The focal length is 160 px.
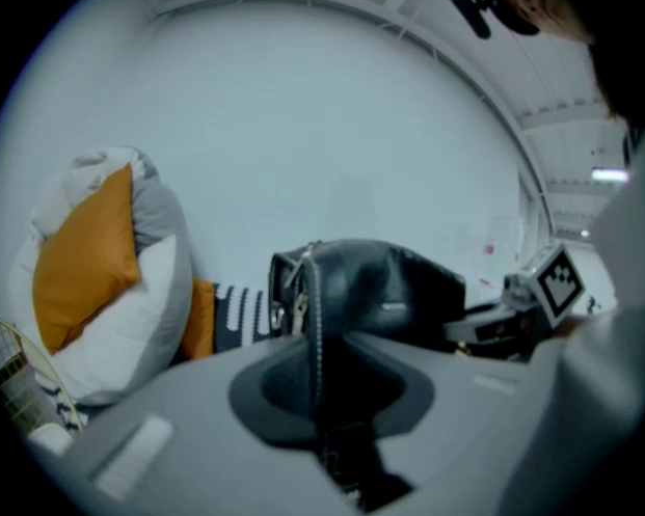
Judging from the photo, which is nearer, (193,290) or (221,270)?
(193,290)

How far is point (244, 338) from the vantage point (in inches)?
22.99

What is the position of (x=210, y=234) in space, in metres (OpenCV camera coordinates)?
(-0.471, -0.099, 0.576)

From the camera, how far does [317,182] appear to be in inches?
24.59

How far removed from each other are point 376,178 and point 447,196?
0.51 m

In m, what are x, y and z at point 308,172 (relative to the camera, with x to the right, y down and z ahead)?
(-0.058, -0.360, 0.611)

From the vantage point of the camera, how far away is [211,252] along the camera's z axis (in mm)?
589

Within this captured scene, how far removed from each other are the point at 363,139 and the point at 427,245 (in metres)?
0.66

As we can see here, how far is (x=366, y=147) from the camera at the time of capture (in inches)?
24.80

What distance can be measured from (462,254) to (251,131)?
1.42 meters

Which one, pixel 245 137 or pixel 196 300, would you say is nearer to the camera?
pixel 196 300

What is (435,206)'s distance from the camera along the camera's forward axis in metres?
0.75

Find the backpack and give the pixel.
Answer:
[377,296]

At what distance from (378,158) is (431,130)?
48.9 cm

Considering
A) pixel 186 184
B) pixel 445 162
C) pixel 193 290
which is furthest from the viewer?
pixel 445 162

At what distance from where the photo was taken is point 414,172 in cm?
69.3

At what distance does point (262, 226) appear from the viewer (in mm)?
615

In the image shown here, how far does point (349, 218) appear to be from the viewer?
679 millimetres
